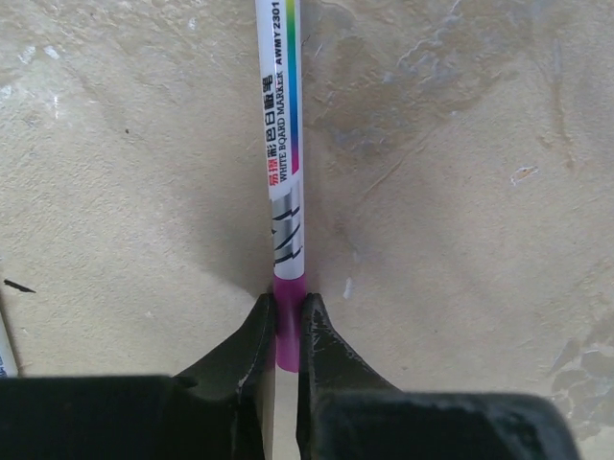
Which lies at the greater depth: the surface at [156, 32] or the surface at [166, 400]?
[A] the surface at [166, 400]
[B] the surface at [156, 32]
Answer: [B] the surface at [156, 32]
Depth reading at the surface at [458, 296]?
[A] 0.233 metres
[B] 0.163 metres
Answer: [B] 0.163 metres
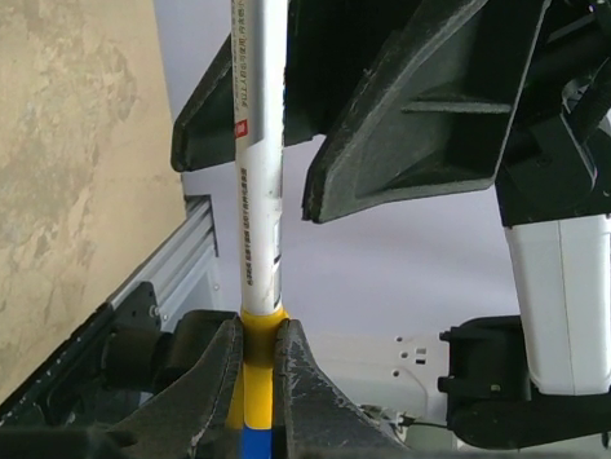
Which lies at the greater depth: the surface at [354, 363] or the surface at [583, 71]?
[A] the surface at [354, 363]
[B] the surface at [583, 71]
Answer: [A] the surface at [354, 363]
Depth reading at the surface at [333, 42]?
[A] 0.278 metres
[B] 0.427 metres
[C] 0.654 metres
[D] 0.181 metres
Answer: [D] 0.181 metres
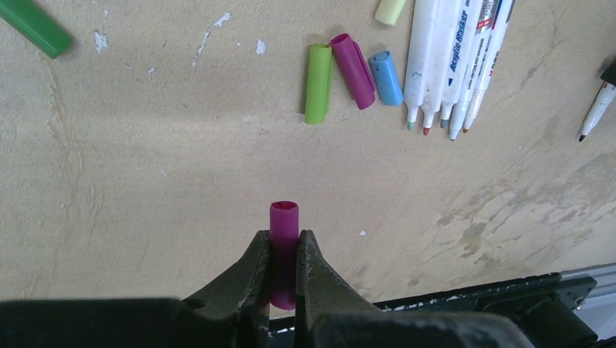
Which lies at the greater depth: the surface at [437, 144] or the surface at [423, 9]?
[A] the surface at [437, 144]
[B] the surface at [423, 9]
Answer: [A] the surface at [437, 144]
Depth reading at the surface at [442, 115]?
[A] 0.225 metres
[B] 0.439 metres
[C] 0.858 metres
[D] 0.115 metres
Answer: [A] 0.225 metres
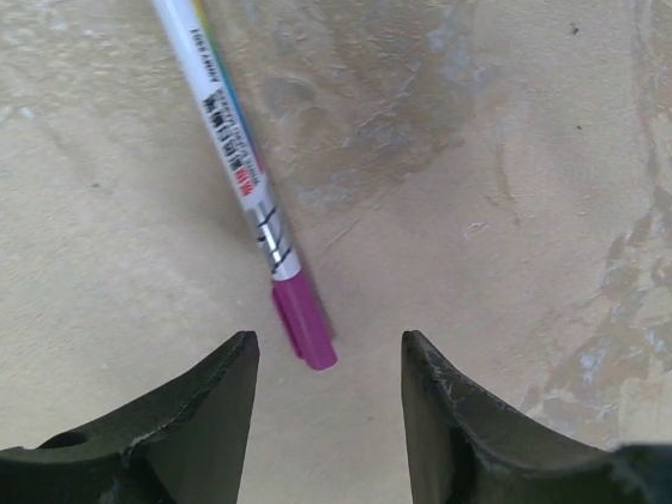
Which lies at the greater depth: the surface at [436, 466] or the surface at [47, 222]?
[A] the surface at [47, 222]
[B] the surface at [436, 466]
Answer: [A] the surface at [47, 222]
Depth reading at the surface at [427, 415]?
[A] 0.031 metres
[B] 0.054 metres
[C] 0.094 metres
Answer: [C] 0.094 metres
